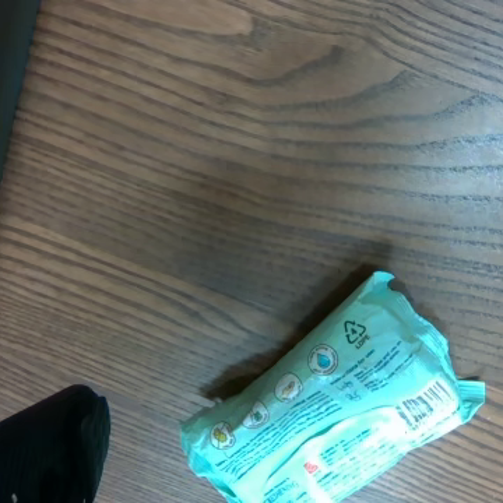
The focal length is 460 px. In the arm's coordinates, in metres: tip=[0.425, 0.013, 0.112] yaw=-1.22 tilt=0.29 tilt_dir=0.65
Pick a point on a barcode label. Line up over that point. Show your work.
Barcode label: pixel (432, 405)
Going straight down, the gripper lands at: (339, 280)
Offset right in the picture ≈ 0.043 m
Offset up in the picture ≈ -0.050 m
Picture right, in the arm's axes = (cos(yaw), sin(yaw)) = (cos(-1.22), sin(-1.22)) = (0.344, -0.939)
Picture up, in the arm's axes = (-sin(yaw), cos(yaw)) = (0.939, 0.344)
Move = offset right × picture right + offset up × picture up = 0.043 × (0.344, -0.939) + (-0.050) × (0.939, 0.344) = (-0.032, -0.058) m
New position = tip + move = (0.425, 0.013) + (-0.032, -0.058) = (0.393, -0.045) m
Length of the move = √((-0.032)² + (-0.058)²) = 0.066 m
Lined up before moving (within 0.02 m)? 0.066 ≥ 0.02, so no
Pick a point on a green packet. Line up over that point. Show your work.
Green packet: pixel (361, 396)
Going straight down, the gripper lands at: (339, 280)
Offset right in the picture ≈ 0.012 m
Offset up in the picture ≈ -0.044 m
Picture right, in the arm's axes = (cos(yaw), sin(yaw)) = (cos(-1.22), sin(-1.22)) = (0.344, -0.939)
Picture up, in the arm's axes = (-sin(yaw), cos(yaw)) = (0.939, 0.344)
Move = offset right × picture right + offset up × picture up = 0.012 × (0.344, -0.939) + (-0.044) × (0.939, 0.344) = (-0.037, -0.026) m
New position = tip + move = (0.425, 0.013) + (-0.037, -0.026) = (0.388, -0.013) m
Length of the move = √((-0.037)² + (-0.026)²) = 0.045 m
Lined up before moving (within 0.02 m)? 0.045 ≥ 0.02, so no
